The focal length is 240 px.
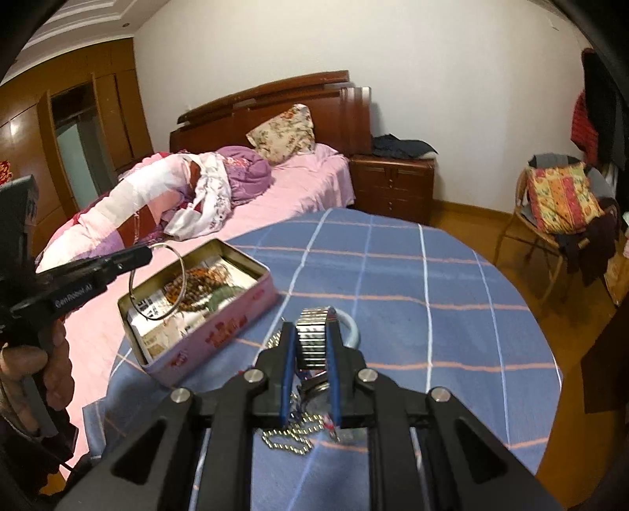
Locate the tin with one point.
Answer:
(220, 326)

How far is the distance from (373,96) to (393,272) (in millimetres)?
1635

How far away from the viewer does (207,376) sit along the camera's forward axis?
9.27 inches

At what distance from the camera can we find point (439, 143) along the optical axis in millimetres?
1368

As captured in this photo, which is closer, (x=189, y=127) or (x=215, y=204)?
(x=215, y=204)

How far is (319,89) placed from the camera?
133.7 centimetres

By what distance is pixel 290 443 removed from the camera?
0.563 ft

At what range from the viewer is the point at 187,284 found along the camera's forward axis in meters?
0.327

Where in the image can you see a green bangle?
(224, 295)

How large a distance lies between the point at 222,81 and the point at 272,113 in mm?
768

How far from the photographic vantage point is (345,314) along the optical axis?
269 mm

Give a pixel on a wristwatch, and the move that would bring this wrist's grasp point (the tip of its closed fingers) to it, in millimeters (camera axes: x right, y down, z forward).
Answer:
(313, 334), offset (2, -5, -15)

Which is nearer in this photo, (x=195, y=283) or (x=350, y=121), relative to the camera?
(x=195, y=283)

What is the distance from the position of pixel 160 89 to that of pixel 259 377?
124.12 inches

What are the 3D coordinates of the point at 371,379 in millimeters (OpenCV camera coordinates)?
(21, 37, 72)

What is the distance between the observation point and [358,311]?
27.9cm

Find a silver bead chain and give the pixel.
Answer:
(291, 438)

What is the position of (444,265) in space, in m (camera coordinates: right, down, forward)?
(0.202, -0.004, 0.312)

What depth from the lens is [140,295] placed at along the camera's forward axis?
301mm

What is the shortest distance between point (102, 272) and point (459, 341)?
33.5 cm

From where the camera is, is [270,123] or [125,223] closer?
[125,223]
